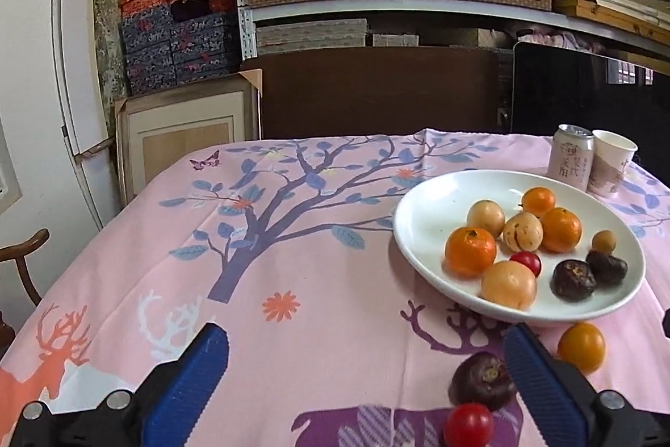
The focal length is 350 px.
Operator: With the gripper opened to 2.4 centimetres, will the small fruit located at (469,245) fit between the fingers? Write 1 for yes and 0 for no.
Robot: 0
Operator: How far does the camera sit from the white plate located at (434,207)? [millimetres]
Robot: 380 millimetres
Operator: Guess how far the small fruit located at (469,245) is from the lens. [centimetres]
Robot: 27.5 centimetres
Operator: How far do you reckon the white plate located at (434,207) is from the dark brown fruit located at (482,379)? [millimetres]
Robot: 221 millimetres
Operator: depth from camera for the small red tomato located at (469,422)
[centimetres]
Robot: 16.3 centimetres
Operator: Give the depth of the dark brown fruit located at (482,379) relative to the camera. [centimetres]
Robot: 19.1 centimetres
